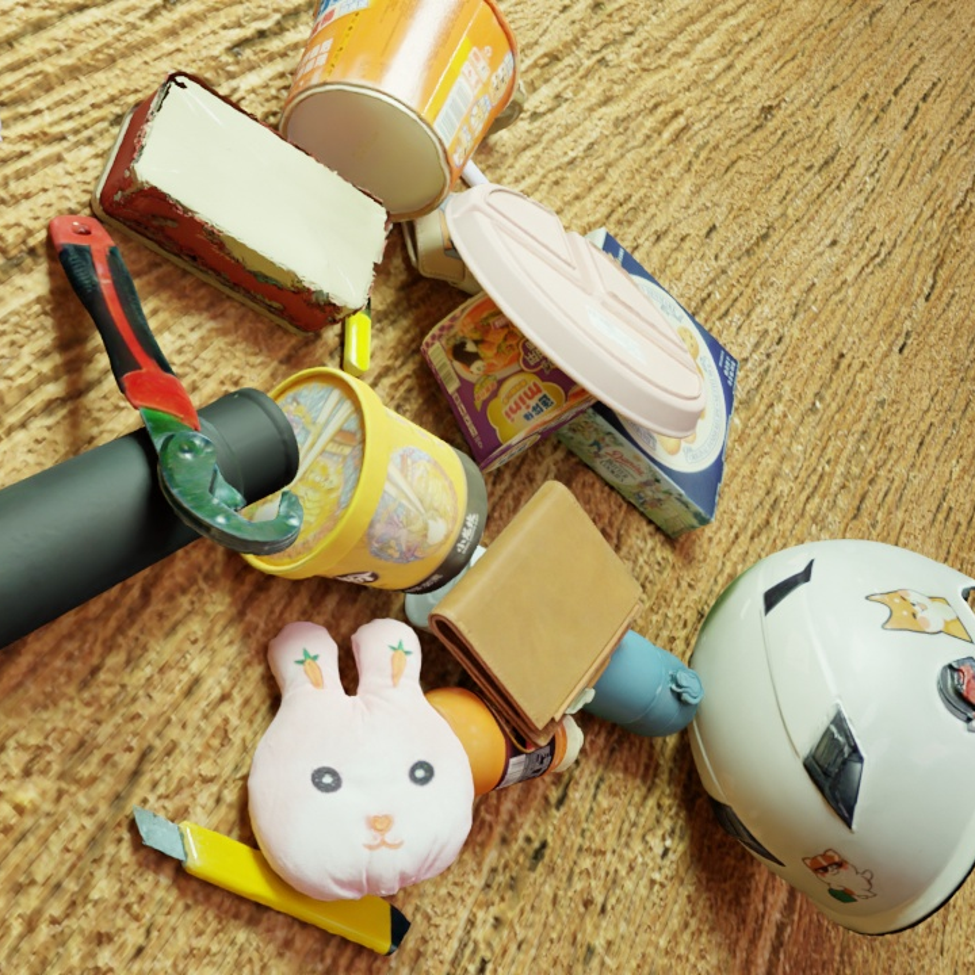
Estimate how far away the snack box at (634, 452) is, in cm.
98.2
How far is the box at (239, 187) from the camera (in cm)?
75.0
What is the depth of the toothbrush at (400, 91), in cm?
94.0
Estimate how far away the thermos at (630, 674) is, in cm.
81.0
